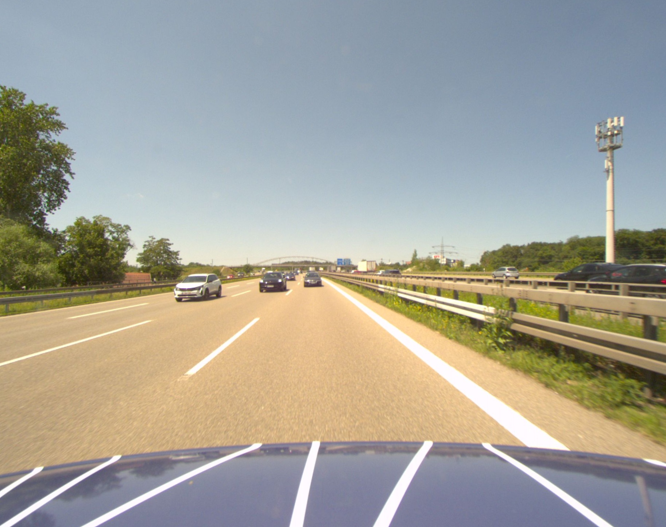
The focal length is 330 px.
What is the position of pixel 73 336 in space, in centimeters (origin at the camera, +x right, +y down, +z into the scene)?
(-759, 212, 917)

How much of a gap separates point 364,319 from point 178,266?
237 feet

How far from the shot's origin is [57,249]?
158ft

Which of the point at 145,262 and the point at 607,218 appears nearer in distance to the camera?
the point at 145,262

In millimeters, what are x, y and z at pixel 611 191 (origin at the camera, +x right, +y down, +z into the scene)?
(60794, -15694, 77200)

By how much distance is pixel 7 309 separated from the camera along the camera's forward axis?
48.5 ft

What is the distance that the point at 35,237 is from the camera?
39510 mm

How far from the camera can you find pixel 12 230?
116 ft

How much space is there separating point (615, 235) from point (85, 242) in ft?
346

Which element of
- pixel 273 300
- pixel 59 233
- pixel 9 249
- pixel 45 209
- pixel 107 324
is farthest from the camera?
pixel 59 233

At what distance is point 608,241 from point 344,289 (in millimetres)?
77749

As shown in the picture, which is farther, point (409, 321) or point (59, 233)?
point (59, 233)

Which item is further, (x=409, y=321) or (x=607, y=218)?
(x=607, y=218)

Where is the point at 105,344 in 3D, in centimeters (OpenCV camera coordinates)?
(-571, 204, 794)

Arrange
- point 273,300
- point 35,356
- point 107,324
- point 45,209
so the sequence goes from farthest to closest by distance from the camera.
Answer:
point 45,209 > point 273,300 > point 107,324 > point 35,356

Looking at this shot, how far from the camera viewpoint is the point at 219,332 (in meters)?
9.36

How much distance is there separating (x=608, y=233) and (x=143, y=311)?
307 ft

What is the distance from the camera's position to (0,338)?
9049 millimetres

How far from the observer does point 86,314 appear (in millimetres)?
14575

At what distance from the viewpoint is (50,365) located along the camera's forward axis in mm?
6094

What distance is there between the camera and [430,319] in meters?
9.75

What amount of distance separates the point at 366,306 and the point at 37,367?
1116 cm

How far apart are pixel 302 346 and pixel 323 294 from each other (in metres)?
14.7
